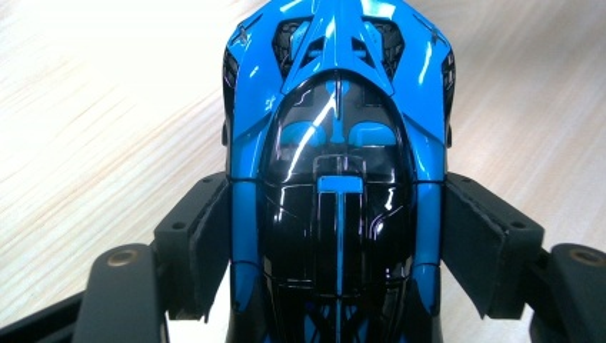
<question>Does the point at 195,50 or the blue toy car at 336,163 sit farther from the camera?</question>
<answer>the point at 195,50</answer>
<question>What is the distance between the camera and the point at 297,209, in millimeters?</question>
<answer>75 mm</answer>
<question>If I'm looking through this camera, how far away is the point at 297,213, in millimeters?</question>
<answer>75 mm</answer>
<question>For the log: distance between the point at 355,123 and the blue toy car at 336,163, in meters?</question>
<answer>0.012 m</answer>
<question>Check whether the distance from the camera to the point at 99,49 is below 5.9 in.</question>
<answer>nope</answer>
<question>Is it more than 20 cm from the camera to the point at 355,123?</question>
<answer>nope</answer>
